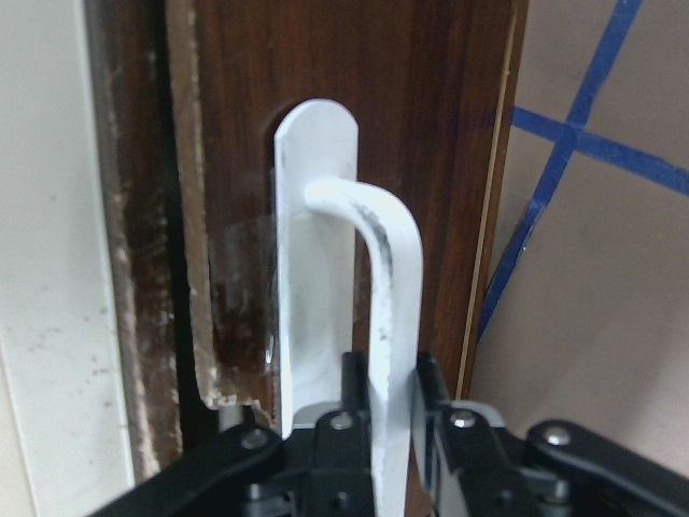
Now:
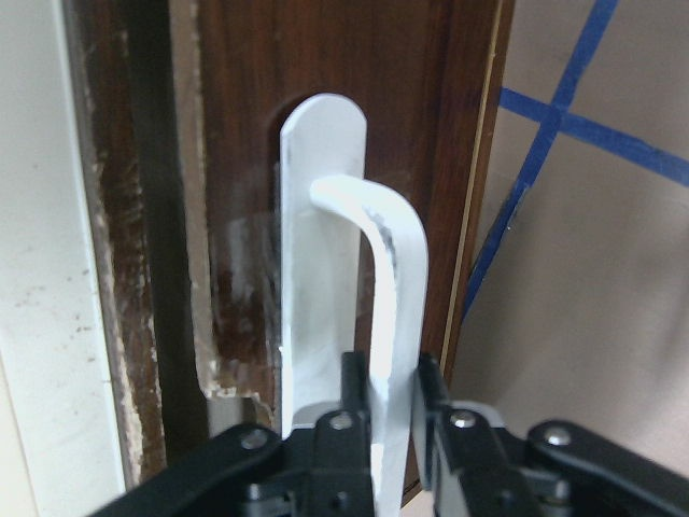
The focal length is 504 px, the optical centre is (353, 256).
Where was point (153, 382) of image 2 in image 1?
[173, 426]
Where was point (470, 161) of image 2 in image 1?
[485, 181]
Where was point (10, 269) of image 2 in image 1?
[24, 311]
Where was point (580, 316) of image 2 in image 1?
[600, 337]
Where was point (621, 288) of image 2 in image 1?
[643, 308]
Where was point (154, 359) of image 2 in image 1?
[175, 400]
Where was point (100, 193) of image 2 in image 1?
[123, 226]
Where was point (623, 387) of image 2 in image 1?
[647, 409]
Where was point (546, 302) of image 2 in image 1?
[564, 323]
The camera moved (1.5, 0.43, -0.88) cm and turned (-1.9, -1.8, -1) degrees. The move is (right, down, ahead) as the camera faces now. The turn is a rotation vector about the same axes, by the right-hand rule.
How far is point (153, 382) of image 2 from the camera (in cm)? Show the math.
In image 1: (173, 426)
Lens distortion: small
Corrected for the turn = (173, 426) rotated by (1.9, 1.8, 1) degrees = (190, 403)
Parallax in x = 190 - 153 = 37 px
Pixels from centre = 190 - 353 = -163 px
Depth = (focal length * move right - pixels from centre * move ahead) / parallax = (504 * 1.5 - (-163) * (-0.88)) / 37 = (756 - 143.44) / 37 = 612.56 / 37 = 16.6 cm
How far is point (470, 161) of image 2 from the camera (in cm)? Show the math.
In image 1: (485, 181)
Lens distortion: small
Corrected for the turn = (485, 181) rotated by (1.9, 1.8, 1) degrees = (504, 166)
Parallax in x = 504 - 470 = 34 px
Pixels from centre = 504 - 353 = 151 px
Depth = (focal length * move right - pixels from centre * move ahead) / parallax = (504 * 1.5 - 151 * (-0.88)) / 34 = (756 - (-132.88)) / 34 = 888.88 / 34 = 26.1 cm
